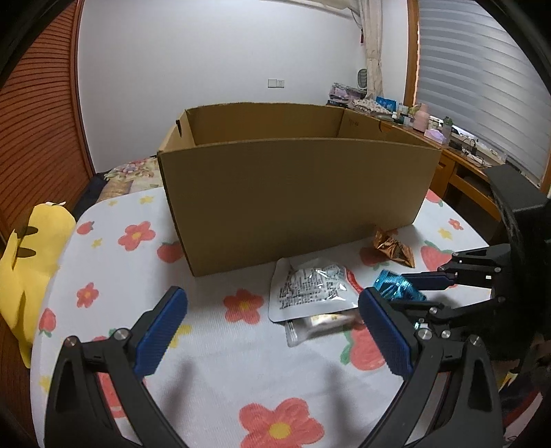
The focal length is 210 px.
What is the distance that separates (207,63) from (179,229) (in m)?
1.97

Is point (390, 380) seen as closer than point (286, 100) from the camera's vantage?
Yes

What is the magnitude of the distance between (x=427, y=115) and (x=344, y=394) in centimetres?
183.4

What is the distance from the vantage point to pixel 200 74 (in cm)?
142.9

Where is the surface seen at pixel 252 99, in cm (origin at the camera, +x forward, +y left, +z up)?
(174.8, 19.8, 123.7)

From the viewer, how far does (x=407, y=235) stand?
24.9 centimetres

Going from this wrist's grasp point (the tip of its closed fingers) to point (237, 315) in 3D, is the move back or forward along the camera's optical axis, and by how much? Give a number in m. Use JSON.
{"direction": "forward", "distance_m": 0.031}

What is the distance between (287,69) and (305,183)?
212.1 centimetres

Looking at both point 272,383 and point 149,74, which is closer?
point 272,383

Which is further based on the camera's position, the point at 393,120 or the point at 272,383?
the point at 393,120

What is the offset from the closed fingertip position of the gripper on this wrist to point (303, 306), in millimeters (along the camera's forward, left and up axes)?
(25, -23, -25)

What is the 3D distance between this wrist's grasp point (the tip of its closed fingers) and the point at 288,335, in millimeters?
53

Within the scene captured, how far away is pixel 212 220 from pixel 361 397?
17.3cm

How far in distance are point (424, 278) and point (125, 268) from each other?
305 millimetres

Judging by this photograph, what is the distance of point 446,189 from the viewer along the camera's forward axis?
100.2 cm

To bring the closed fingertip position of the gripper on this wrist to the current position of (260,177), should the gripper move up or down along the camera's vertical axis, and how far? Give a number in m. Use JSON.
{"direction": "up", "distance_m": 0.069}

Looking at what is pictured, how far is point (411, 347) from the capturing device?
0.06m

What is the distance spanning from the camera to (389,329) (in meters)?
0.07

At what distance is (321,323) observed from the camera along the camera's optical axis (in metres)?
0.14

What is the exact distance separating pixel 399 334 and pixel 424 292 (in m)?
0.16

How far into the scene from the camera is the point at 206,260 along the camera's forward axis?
0.582ft

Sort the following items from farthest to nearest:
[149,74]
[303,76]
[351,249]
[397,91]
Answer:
[303,76]
[397,91]
[149,74]
[351,249]

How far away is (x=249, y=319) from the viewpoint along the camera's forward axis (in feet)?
0.52

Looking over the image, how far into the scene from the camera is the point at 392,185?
0.19 m

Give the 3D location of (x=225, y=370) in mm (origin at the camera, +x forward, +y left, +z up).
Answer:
(124, 34, -101)

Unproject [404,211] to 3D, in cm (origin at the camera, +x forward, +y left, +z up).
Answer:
(23.6, -16.9, 2.3)

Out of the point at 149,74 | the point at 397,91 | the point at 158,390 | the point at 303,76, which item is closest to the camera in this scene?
the point at 158,390
